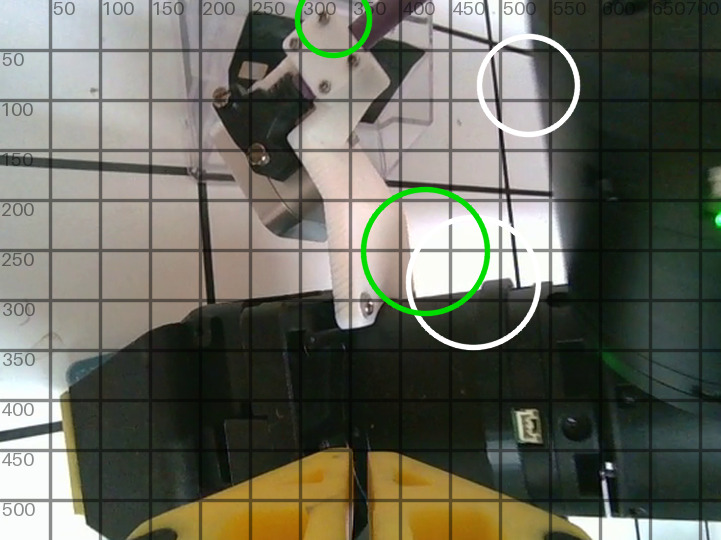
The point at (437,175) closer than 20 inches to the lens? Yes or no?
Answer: yes
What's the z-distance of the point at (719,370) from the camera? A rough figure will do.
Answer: roughly 3 inches
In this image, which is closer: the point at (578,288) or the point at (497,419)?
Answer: the point at (578,288)
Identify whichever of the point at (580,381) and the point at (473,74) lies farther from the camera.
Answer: the point at (473,74)
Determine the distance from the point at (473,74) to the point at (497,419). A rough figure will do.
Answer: roughly 11 inches
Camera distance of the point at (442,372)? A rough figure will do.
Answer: roughly 5 inches
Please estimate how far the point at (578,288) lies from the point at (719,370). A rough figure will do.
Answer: roughly 1 inch
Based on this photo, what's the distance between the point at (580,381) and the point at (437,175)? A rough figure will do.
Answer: roughly 9 inches
